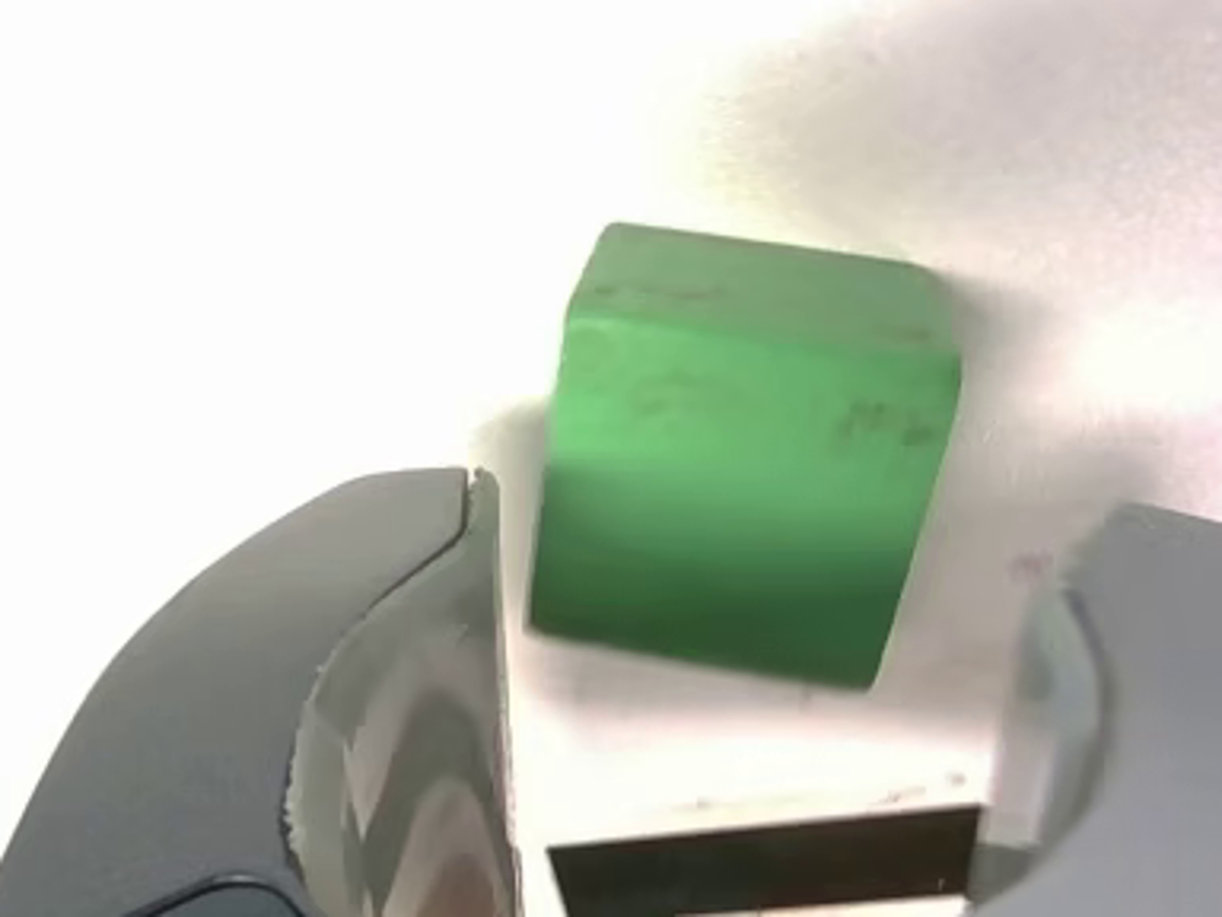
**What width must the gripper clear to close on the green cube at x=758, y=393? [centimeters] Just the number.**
4.0

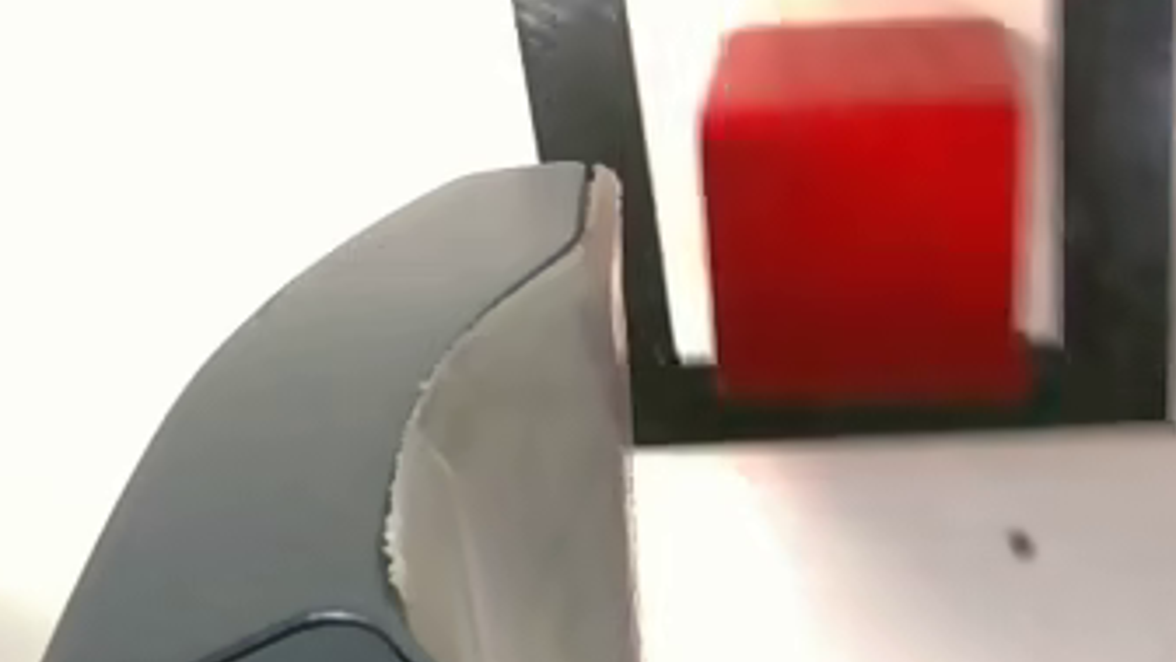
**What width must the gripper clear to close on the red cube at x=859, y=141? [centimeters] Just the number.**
3.9

